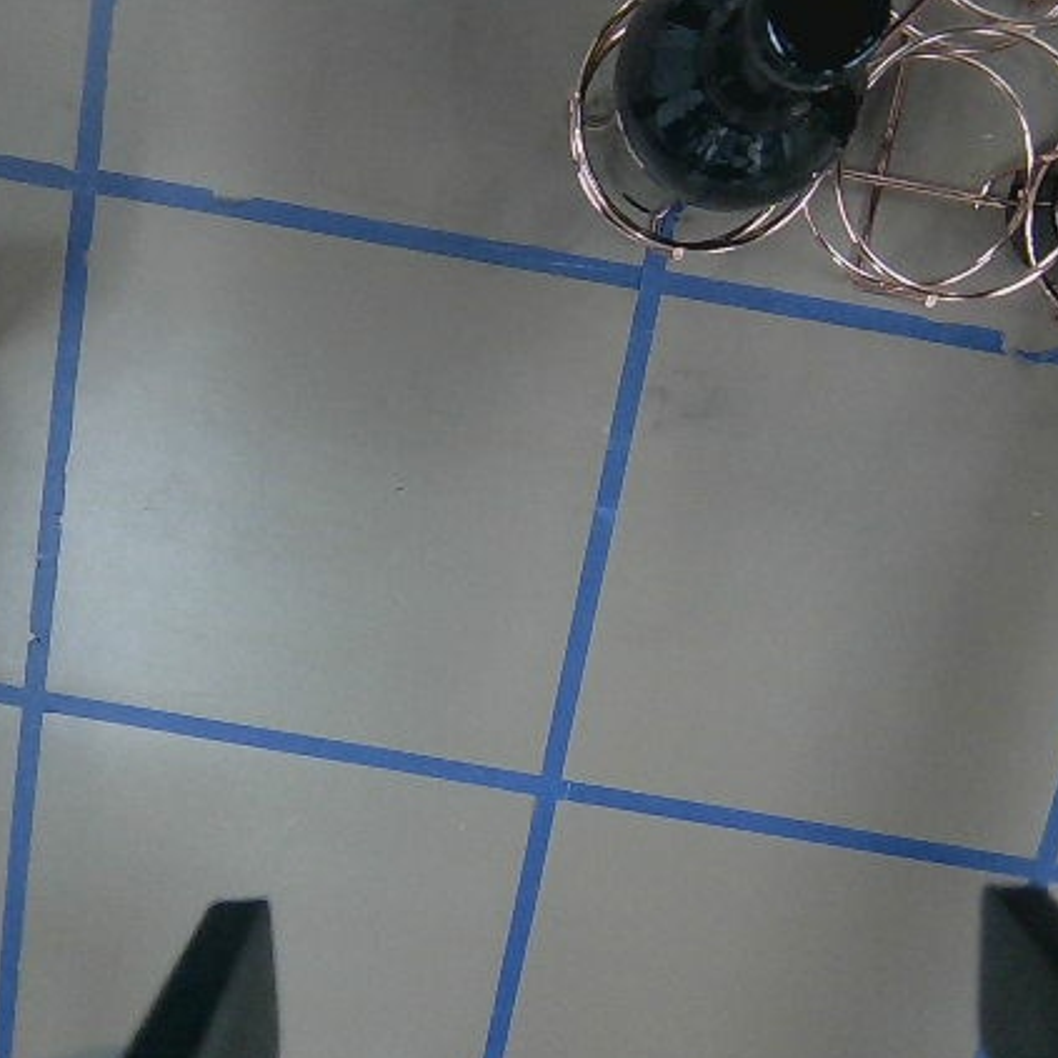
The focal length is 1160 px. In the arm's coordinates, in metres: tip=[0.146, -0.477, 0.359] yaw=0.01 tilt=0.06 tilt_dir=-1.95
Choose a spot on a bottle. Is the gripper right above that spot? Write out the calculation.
Bottle: pixel (736, 101)
Spot straight below the gripper: (582, 499)
Gap right in the image ≈ 0.037 m
Gap up in the image ≈ 0.137 m
Image right, in the arm's axes = (cos(yaw), sin(yaw)) = (cos(0.01), sin(0.01)) = (1.000, 0.010)
Image up, in the arm's axes = (-sin(yaw), cos(yaw)) = (-0.010, 1.000)
Move = gap right × image right + gap up × image up = 0.037 × (1.000, 0.010) + 0.137 × (-0.010, 1.000) = (0.036, 0.137) m
Goal = tip + move = (0.146, -0.477) + (0.036, 0.137) = (0.182, -0.340) m
Length of the move = √(0.036² + 0.137²) = 0.142 m
Lined up (within 0.02 m)? 0.142 ≥ 0.02, so no
